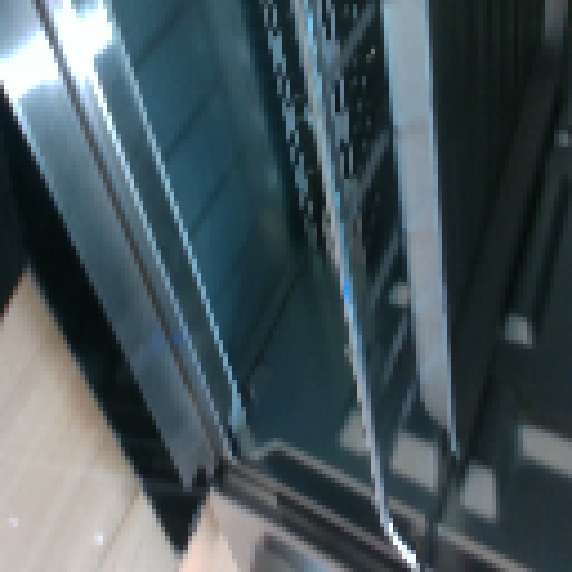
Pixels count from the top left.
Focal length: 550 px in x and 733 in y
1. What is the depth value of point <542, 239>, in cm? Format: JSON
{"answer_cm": 23.4}
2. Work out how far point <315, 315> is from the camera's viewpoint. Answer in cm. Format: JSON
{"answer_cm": 24.2}
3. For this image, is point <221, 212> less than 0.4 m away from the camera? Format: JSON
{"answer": true}
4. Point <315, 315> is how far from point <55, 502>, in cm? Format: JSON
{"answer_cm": 11.5}
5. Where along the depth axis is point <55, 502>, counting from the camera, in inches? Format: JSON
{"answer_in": 7.1}
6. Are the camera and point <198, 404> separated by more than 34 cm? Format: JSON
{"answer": false}
